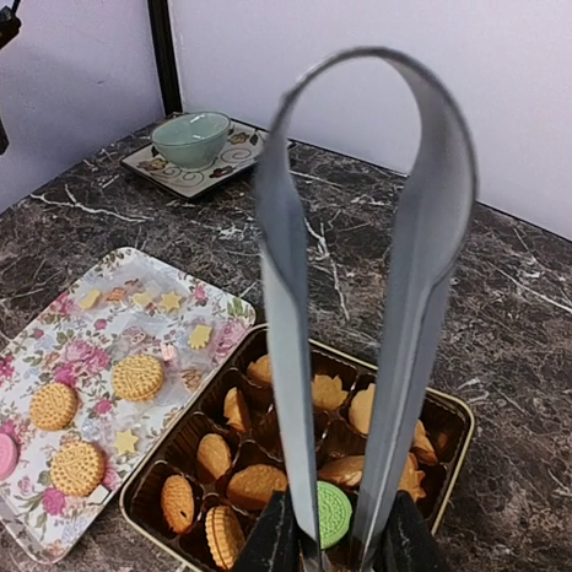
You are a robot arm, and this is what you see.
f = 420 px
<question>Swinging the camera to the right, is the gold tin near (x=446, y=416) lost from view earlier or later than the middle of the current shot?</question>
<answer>later</answer>
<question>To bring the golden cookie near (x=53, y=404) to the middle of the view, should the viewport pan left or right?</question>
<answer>left</answer>
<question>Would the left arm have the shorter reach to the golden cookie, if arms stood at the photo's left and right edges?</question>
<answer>yes</answer>
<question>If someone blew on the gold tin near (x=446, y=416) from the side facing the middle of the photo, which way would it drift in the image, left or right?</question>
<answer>right</answer>
